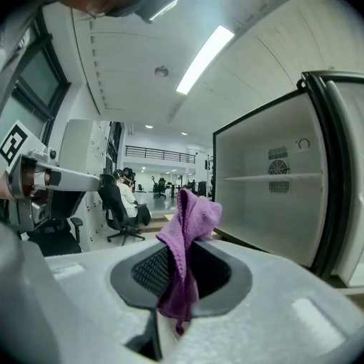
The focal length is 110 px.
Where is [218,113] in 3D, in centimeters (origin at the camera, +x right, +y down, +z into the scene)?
(92.2, -174.9, 238.3)

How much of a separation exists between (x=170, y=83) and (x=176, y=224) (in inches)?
92.59

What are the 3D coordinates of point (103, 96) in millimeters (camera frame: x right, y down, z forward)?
(-1705, -1854, 1660)

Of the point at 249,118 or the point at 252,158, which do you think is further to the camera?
the point at 252,158

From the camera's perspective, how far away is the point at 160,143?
4.116 meters

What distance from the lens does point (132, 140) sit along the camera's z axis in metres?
4.250

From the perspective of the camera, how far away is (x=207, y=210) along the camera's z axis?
9.7cm

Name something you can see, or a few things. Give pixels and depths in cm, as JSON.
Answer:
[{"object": "fridge", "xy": [276, 191], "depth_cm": 36.6}]

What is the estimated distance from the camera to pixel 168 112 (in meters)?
2.408

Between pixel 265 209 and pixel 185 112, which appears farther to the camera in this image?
pixel 185 112

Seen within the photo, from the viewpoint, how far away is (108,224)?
129.5 cm

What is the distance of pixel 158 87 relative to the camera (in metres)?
1.649

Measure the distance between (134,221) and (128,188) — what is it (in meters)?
0.482

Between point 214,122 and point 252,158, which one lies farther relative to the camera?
point 214,122

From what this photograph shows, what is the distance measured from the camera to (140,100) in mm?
1960

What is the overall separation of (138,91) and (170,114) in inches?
38.99

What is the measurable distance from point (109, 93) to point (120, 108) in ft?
1.665

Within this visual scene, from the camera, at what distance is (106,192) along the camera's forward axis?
47.04 inches
